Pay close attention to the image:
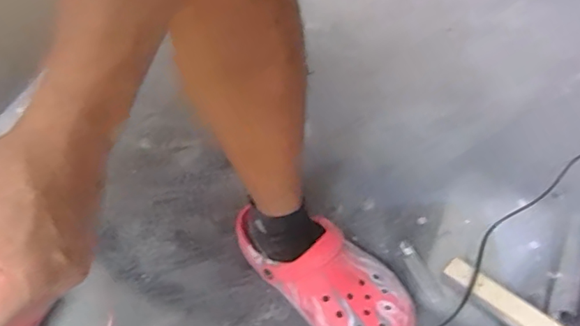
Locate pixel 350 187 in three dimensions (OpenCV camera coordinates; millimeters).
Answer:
(87, 37, 774)

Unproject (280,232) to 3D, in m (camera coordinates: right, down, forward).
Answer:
(-0.010, 0.079, 0.604)

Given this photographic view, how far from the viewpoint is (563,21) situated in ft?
3.349

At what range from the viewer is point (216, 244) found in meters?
0.718

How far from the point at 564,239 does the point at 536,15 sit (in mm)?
539

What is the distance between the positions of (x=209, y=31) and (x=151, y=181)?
0.406m

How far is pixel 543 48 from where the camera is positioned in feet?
3.252

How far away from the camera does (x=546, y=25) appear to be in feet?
3.375

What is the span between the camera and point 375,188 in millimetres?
773

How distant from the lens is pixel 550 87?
91.4 centimetres

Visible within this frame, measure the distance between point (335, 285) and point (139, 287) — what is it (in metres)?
0.257

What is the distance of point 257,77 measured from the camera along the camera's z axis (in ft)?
1.501

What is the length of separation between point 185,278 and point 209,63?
33.5 centimetres

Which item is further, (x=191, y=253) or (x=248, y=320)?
(x=191, y=253)

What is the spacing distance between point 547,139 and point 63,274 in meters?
0.761

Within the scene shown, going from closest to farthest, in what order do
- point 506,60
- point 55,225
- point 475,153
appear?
point 55,225
point 475,153
point 506,60

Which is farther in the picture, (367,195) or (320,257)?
(367,195)

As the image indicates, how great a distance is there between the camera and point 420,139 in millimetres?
869

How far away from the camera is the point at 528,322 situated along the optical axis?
566mm

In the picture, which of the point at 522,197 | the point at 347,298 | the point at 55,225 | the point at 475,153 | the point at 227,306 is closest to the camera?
the point at 55,225

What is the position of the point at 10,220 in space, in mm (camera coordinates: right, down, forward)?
(-139, 30, 273)

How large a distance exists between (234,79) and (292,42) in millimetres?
58

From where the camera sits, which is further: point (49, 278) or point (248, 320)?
point (248, 320)
